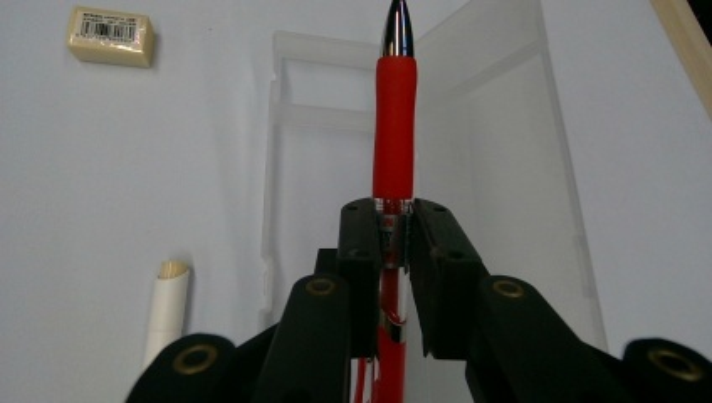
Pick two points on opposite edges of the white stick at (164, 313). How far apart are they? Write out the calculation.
Physical size ≈ 1.3 cm
Endpoints: (150, 311), (183, 316)
Size in the image = √((183 − 150)² + (316 − 311)²) = 33 px
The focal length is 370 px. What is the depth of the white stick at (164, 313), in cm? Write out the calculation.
Distance from the camera = focal length × physical size ÷ size in the image = 370 × 1.3 ÷ 33 = 14.6 cm
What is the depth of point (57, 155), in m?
0.165
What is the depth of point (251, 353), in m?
0.060
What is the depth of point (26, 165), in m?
0.161
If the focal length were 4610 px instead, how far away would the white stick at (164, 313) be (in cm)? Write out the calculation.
Distance from the camera = focal length × physical size ÷ size in the image = 4610 × 1.3 ÷ 33 = 181.6 cm
